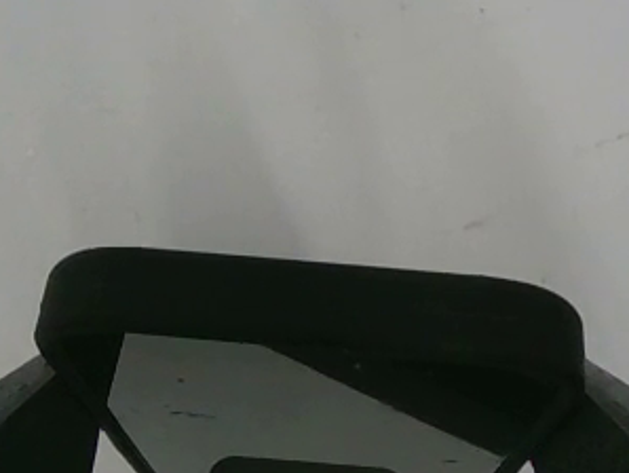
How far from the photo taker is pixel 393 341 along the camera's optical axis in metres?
0.102

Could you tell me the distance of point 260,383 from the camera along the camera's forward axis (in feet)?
0.386

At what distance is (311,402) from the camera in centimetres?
12.5

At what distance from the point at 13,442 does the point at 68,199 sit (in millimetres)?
208

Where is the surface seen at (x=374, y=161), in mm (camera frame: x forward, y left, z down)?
(300, -22, -27)

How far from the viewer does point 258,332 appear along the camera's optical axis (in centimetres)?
10.2

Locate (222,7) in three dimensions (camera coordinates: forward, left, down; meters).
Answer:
(0.316, 0.035, -0.087)

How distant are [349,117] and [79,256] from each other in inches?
8.07

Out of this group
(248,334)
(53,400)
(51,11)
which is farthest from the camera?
(51,11)

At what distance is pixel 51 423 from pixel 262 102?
0.202 m

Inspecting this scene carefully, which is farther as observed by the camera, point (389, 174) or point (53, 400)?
point (389, 174)

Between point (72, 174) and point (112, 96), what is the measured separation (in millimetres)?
33

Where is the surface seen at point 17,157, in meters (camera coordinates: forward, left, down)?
(0.309, 0.110, -0.029)

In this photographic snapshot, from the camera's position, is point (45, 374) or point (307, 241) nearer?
point (45, 374)

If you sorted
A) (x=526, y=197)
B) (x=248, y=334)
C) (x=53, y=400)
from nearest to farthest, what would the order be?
1. (x=248, y=334)
2. (x=53, y=400)
3. (x=526, y=197)

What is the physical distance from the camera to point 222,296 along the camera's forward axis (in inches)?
4.10

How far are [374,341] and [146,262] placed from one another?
31 millimetres

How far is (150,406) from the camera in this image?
0.440ft

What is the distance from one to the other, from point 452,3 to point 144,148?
4.99 inches

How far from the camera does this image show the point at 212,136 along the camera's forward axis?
306 millimetres

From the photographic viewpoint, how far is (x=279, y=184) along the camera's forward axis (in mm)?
300

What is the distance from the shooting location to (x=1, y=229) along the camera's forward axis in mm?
303
